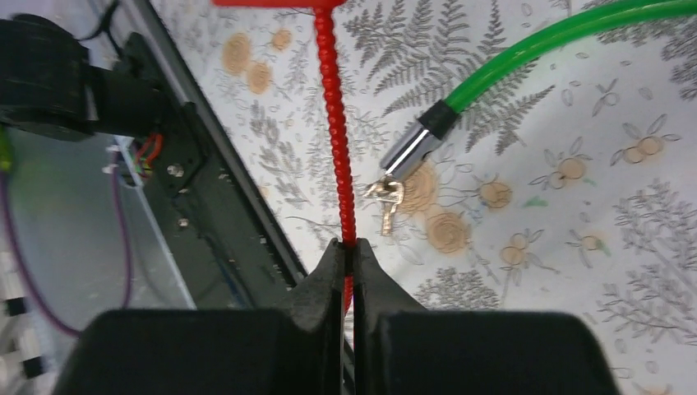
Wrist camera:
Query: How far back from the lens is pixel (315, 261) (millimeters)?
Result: 292 millimeters
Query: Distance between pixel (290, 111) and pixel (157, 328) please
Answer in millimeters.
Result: 286 millimeters
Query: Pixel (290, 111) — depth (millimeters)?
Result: 303 millimeters
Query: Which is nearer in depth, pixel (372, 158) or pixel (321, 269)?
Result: pixel (321, 269)
